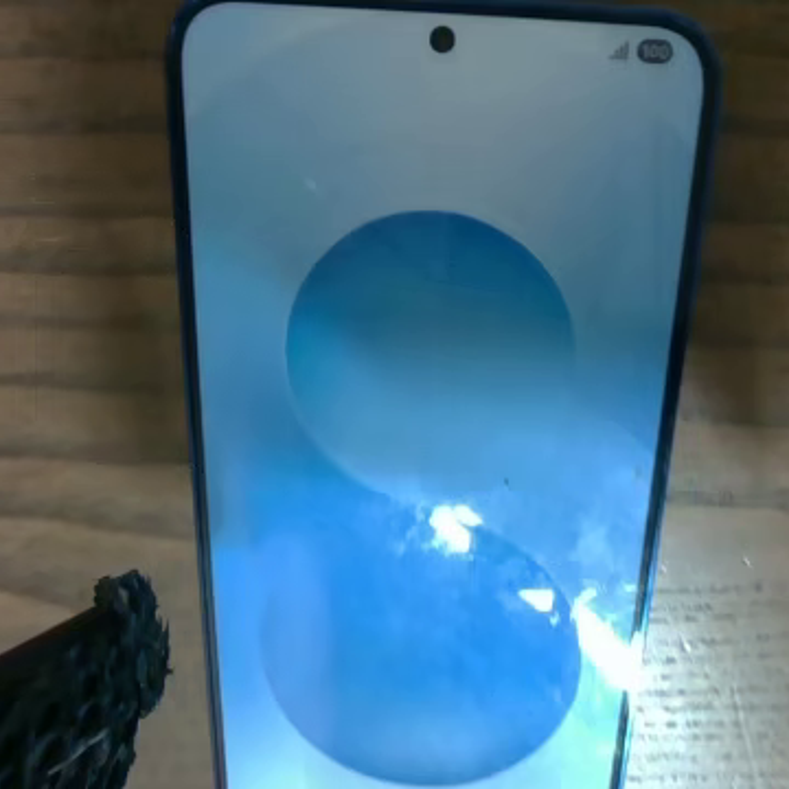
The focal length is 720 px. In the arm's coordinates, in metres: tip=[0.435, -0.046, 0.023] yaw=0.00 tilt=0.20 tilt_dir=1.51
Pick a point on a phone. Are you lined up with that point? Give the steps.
Phone: pixel (443, 152)
Spot straight below the gripper: (489, 572)
Offset right in the image ≈ -0.006 m
Offset up in the image ≈ 0.064 m
Image right, in the arm's axes = (cos(yaw), sin(yaw)) = (cos(0.00), sin(0.00)) = (1.000, 0.000)
Image up, in the arm's axes = (-sin(yaw), cos(yaw)) = (0.000, 1.000)
Move = offset right × image right + offset up × image up = -0.006 × (1.000, 0.000) + 0.064 × (0.000, 1.000) = (-0.006, 0.064) m
Target = tip + move = (0.435, -0.046) + (-0.006, 0.064) = (0.429, 0.018) m
Distance to move = √((-0.006)² + 0.064²) = 0.064 m
Lined up (within 0.02 m)? 0.064 ≥ 0.02, so no
